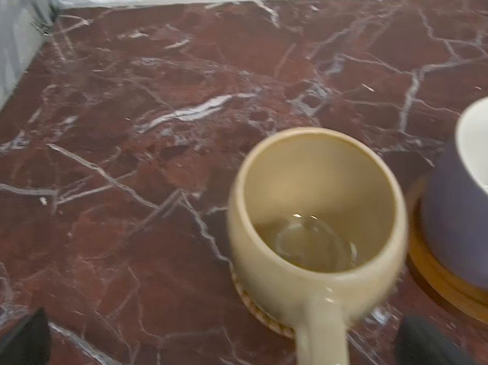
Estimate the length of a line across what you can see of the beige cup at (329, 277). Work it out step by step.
Physical size ≈ 8.1 cm
Opposite edges: (229, 239), (384, 298)
Apparent size = √((384 - 229)² + (298 - 239)²) = 166 px
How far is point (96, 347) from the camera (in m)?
0.244
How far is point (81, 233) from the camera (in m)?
0.298
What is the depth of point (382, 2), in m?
0.444
